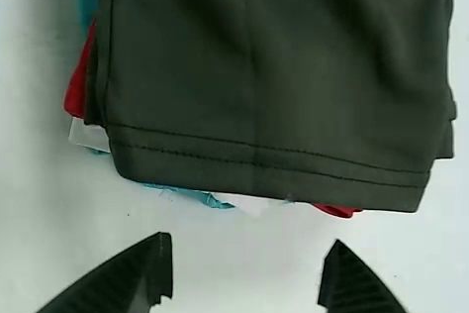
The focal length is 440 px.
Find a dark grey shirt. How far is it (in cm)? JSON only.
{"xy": [275, 54], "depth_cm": 15.0}
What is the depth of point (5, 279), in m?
0.217
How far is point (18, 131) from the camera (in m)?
0.221
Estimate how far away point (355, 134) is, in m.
0.171
